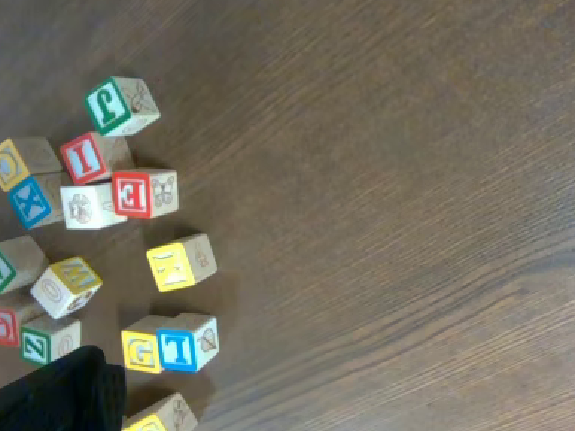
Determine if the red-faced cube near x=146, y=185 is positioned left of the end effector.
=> yep
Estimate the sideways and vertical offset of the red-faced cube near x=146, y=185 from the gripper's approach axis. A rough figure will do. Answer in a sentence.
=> It's 14 centimetres left and 5 centimetres down in the gripper's frame.
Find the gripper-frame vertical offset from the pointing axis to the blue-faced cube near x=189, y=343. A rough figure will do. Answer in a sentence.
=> Shift 16 centimetres down.
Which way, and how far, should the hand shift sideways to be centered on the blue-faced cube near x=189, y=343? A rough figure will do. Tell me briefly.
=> From here, 11 centimetres left.
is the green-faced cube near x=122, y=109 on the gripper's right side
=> nope
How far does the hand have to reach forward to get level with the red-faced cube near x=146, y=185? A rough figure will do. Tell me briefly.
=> 22 centimetres more.
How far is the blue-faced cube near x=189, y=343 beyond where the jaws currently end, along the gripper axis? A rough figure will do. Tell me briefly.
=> 19 centimetres ahead.
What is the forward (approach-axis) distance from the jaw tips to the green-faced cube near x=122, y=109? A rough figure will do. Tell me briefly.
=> Roughly 24 centimetres ahead of the tips.
